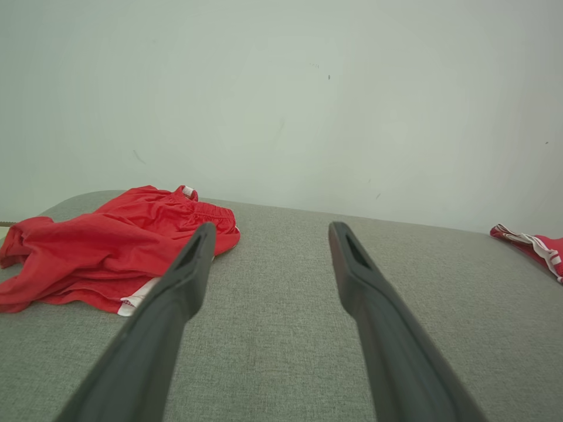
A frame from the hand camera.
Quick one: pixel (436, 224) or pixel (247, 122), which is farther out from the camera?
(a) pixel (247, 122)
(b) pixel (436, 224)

(b)

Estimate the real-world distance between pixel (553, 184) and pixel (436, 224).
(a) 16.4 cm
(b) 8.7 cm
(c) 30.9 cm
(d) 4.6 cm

(c)

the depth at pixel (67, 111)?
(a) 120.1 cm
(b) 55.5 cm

(b)

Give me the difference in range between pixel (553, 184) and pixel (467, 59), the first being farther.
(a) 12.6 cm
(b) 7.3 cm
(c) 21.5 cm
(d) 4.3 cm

(a)

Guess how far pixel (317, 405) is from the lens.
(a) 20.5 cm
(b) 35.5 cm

(a)

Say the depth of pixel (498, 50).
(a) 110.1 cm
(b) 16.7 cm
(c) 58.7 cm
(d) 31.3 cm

(c)

